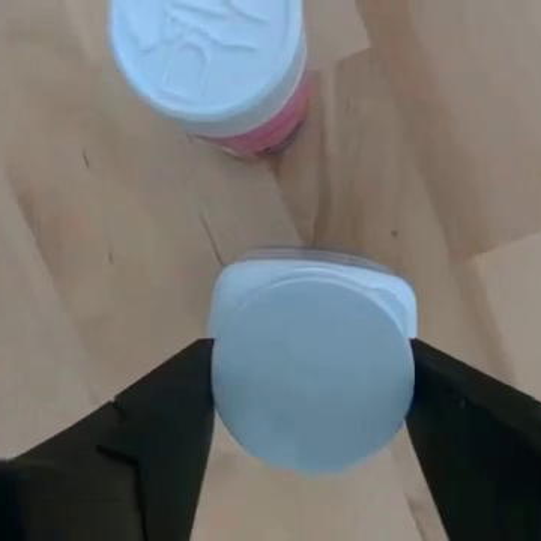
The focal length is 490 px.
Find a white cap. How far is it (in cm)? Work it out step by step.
Position in the image: (208, 53)
Edge pixels: (120, 69), (302, 69)
Apparent size = 302 - 120 = 182 px
Actual size ≈ 3.6 cm
Depth = focal length * actual size / apparent size = 490 * 3.6 / 182 = 9.7 cm
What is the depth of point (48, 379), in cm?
19.1
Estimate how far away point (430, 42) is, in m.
0.161
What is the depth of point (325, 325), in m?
0.091
